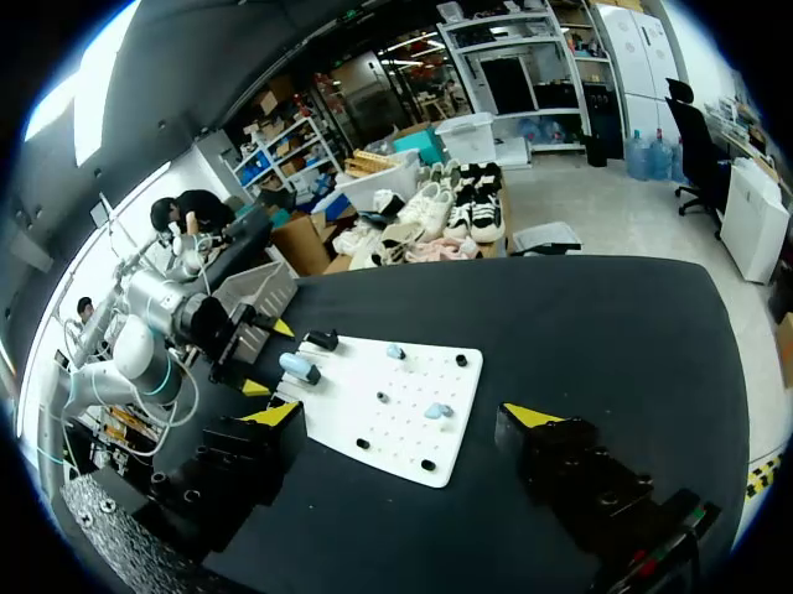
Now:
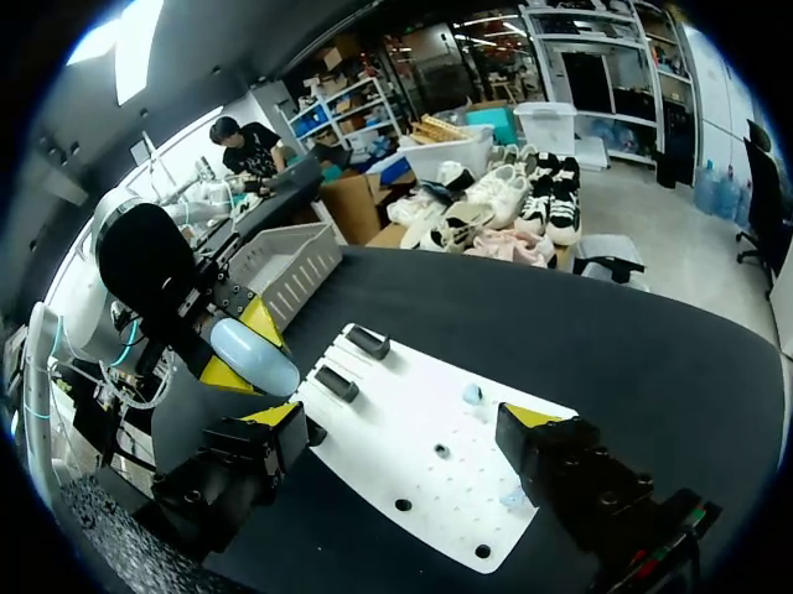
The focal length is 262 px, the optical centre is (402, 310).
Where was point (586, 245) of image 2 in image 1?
[524, 239]
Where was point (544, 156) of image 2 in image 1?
[465, 167]
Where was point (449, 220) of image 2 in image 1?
[384, 242]
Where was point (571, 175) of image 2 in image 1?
[492, 178]
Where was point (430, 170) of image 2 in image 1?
[366, 201]
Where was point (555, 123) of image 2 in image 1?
[474, 134]
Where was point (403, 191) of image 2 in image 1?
[346, 224]
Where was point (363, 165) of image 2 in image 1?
[308, 205]
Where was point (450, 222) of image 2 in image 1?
[385, 243]
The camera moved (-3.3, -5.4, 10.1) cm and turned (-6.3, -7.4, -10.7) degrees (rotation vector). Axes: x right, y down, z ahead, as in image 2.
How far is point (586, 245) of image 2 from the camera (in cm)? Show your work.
Match in image 1: (524, 239)
Lens distortion: too large to triangulate
Depth: about 118.9 cm
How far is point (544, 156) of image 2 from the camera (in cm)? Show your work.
Match in image 1: (465, 167)
Lens distortion: too large to triangulate
Depth: about 78.3 cm
